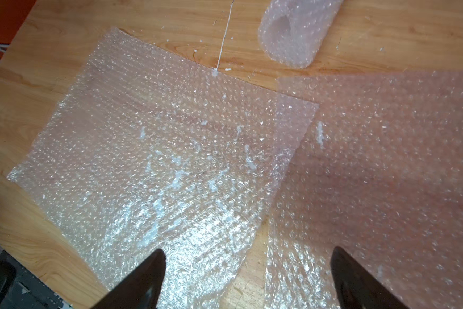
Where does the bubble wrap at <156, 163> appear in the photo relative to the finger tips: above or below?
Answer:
Above.
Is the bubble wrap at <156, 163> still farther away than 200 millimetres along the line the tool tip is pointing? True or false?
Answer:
False.
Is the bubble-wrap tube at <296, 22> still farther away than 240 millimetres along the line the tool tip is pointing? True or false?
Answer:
False.
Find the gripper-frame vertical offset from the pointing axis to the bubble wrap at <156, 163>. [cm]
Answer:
Down 3.4 centimetres.
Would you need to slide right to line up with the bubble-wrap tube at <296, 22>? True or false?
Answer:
True.
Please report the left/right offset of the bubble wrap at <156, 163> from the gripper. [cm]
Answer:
Left 13.3 centimetres.
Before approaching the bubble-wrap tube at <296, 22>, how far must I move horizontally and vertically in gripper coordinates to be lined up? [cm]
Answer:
Right 4.9 centimetres and up 12.2 centimetres.
